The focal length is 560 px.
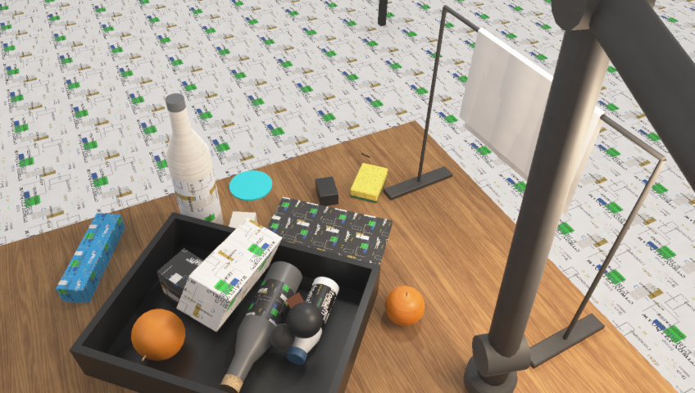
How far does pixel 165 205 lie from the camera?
1151 mm

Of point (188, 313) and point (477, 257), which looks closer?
point (188, 313)

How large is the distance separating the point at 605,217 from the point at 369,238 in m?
1.369

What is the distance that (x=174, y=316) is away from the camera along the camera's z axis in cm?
88.2

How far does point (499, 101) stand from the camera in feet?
2.857

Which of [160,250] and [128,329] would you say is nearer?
[128,329]

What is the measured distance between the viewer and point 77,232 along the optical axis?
1092 millimetres

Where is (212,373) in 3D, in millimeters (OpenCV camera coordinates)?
(-214, 281, 884)

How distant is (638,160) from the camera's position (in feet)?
7.644

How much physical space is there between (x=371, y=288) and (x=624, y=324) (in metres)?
1.208

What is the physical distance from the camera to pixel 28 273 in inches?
40.12

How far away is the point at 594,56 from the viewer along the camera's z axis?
50.6cm

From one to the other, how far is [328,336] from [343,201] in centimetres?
32.5

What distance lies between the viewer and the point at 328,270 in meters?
0.990

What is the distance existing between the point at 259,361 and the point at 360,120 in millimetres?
1709

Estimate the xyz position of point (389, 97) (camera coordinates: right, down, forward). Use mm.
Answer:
(199, -469, 2624)

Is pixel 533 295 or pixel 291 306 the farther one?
pixel 291 306
